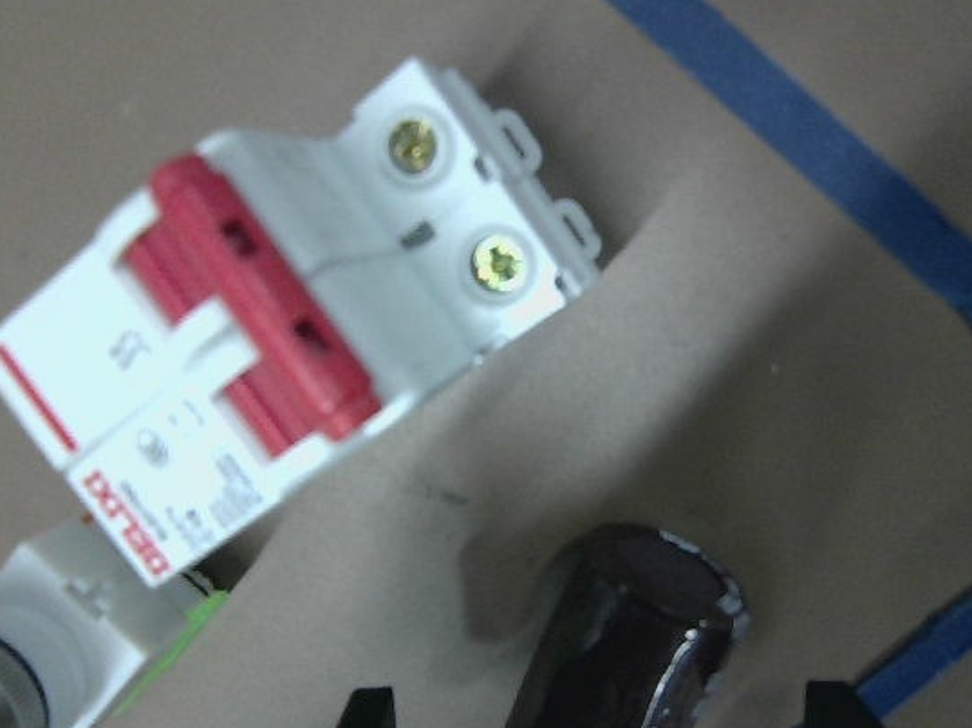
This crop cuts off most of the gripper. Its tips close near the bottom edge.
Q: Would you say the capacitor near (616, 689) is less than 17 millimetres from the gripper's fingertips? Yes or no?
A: No.
